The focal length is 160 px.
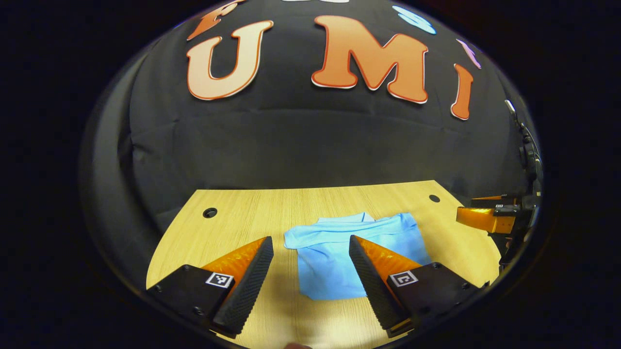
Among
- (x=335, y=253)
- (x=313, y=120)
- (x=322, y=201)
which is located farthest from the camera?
(x=322, y=201)

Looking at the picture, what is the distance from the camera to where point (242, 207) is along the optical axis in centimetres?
47.8

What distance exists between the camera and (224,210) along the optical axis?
0.456 m

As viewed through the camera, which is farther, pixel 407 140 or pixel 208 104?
pixel 407 140

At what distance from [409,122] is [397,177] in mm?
271

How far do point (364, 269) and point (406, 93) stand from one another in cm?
48.5

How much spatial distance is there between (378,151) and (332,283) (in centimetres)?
46.2

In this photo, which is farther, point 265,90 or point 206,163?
point 206,163

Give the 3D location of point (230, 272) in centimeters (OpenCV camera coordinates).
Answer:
(-5.4, 7.4, 7.7)

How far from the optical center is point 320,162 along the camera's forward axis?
50.6cm

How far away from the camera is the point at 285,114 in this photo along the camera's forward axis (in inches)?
15.21

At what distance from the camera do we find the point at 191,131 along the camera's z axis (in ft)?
1.248

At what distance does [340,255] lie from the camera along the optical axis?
30.7cm

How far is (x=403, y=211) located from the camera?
445mm

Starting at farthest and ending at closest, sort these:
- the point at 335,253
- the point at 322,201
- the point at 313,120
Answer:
the point at 322,201 > the point at 313,120 > the point at 335,253

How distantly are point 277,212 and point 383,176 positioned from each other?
1.379 ft

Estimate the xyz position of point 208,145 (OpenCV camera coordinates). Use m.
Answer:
(-0.337, -0.121, 0.423)

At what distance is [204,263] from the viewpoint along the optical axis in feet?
0.862

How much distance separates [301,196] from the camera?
53.9cm

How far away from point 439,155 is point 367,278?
2.253 feet

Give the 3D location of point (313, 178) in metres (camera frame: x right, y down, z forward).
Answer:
(0.010, 0.003, 0.551)

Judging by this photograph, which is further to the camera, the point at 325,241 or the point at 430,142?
the point at 430,142

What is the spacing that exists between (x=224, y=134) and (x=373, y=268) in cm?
49.9
